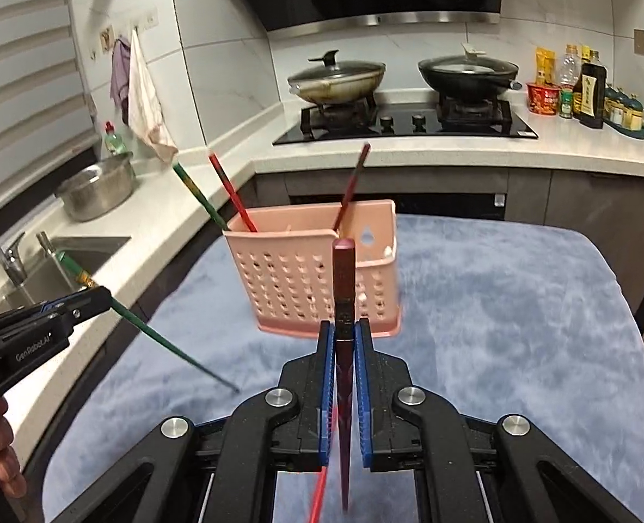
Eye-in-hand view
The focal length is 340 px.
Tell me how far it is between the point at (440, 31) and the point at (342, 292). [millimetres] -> 1306
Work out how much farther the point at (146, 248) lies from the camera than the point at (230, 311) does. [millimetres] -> 104
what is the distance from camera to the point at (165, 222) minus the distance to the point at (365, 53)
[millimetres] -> -467
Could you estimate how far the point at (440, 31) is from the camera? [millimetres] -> 985
